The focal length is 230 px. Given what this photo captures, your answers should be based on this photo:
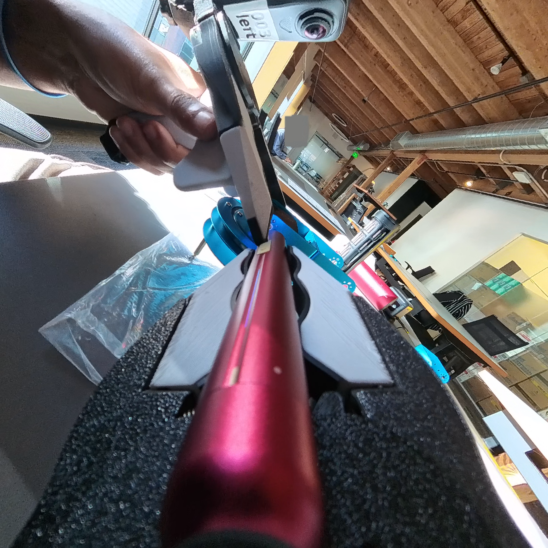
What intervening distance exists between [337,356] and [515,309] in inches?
208.86

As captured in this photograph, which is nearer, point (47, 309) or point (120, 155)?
point (47, 309)

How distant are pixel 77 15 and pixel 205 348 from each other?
0.775 ft

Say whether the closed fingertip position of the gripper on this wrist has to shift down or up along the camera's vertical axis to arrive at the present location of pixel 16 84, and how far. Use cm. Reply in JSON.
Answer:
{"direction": "up", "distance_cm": 14.0}

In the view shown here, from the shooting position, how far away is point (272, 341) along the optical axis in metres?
0.063

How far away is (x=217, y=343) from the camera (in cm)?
7.4

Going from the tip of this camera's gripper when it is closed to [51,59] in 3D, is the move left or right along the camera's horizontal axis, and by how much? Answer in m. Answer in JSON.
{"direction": "left", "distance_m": 0.160}

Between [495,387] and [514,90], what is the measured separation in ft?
11.683

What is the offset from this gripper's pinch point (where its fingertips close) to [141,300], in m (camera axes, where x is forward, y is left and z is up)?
(0.028, 0.103, -0.036)

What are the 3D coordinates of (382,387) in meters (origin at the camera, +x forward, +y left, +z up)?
(0.062, -0.029, -0.031)

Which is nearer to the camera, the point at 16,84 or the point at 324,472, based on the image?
the point at 324,472

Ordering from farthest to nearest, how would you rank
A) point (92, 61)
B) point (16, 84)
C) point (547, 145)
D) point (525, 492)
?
point (547, 145)
point (525, 492)
point (16, 84)
point (92, 61)

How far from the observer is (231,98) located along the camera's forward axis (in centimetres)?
12.6

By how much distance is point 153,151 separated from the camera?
18.5 centimetres

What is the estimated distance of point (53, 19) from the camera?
0.154 meters

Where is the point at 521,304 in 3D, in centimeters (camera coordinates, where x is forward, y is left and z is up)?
(366.3, -394.1, -49.3)

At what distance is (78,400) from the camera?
0.117 metres

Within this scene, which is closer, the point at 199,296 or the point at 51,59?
the point at 199,296

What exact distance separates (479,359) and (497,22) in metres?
3.544

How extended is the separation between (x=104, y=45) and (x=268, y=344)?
22.2 centimetres

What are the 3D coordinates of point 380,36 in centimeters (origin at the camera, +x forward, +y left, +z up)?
(412.6, -190.3, 425.4)

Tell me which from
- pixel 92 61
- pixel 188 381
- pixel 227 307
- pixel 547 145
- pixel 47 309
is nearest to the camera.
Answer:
pixel 188 381

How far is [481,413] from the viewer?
318.7 centimetres

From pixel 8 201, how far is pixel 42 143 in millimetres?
389

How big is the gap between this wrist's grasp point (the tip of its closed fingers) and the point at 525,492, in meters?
2.463

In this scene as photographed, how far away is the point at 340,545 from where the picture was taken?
3.6 centimetres

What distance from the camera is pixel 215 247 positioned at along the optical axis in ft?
0.665
